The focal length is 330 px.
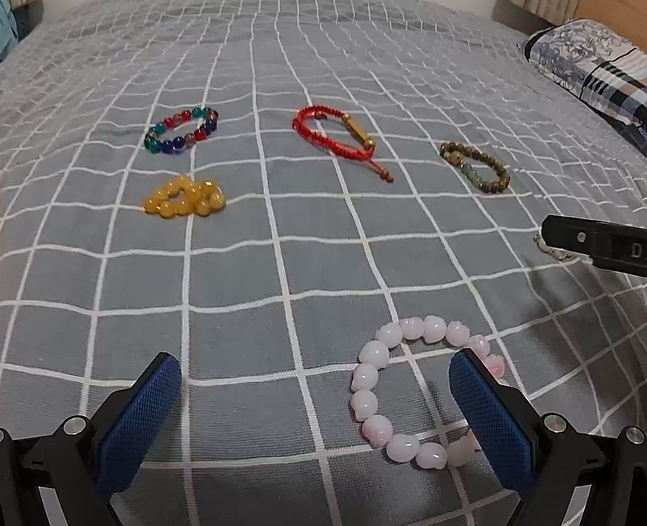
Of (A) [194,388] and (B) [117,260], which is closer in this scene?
(A) [194,388]

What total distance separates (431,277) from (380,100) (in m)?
0.22

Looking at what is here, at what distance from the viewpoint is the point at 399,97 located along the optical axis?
0.33 metres

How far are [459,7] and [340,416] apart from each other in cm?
141.5

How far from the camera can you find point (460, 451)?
105 mm

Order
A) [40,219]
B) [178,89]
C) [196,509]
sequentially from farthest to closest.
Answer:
1. [178,89]
2. [40,219]
3. [196,509]

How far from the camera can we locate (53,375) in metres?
0.11

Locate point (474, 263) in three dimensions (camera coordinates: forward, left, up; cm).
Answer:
(18.3, -8.9, 0.0)

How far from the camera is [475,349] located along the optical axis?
0.14 metres

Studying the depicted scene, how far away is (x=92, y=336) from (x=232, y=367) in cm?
7.1

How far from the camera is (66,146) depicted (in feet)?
0.67

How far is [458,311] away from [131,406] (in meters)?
0.15

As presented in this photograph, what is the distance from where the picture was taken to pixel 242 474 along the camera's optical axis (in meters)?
0.10

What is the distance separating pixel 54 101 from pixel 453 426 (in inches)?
19.93

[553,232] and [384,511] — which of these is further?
[553,232]

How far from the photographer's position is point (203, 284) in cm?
15.6

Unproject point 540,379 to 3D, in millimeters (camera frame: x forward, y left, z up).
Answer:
(135, -109, -58)

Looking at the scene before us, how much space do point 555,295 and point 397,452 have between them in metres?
0.15

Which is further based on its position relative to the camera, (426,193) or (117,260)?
(426,193)

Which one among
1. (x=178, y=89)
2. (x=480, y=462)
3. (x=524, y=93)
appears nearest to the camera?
(x=480, y=462)

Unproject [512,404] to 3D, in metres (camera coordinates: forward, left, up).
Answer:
(0.074, -0.052, -0.038)

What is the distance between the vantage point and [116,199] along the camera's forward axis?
179 mm

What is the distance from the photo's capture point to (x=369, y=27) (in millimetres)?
658
